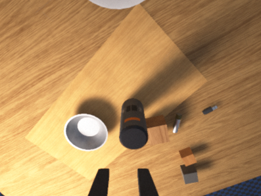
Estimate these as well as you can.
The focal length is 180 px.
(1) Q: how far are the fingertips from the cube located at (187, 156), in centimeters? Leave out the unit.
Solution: 42.1
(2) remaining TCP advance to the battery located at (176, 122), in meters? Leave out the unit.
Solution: 0.323
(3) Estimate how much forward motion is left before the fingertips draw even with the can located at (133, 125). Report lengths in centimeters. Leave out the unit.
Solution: 20.7
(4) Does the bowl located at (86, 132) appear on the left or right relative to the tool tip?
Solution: left
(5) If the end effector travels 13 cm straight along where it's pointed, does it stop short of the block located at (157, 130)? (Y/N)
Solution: Y.
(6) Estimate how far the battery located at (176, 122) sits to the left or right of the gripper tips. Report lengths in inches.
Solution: 5.1 to the right
